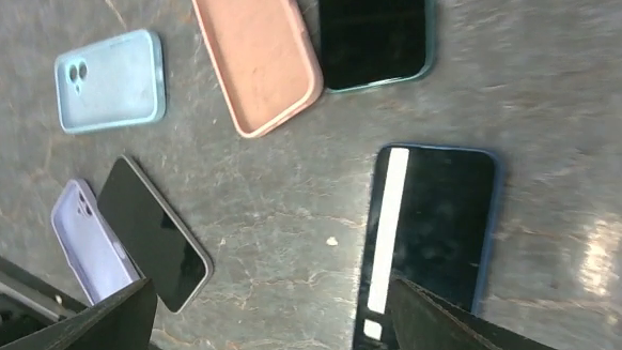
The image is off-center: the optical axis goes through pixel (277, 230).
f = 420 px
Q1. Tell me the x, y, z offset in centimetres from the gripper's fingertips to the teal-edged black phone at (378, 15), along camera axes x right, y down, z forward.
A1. (6.2, -14.9, 9.9)

